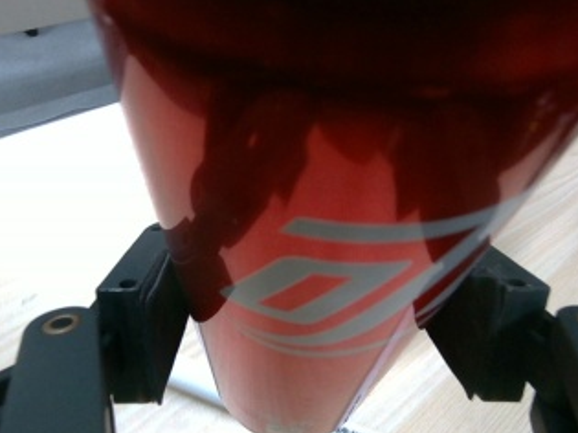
Does this frame include the glossy red soda can? Yes or no? Yes.
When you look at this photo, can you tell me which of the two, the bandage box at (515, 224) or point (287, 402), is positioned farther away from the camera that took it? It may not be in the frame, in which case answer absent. absent
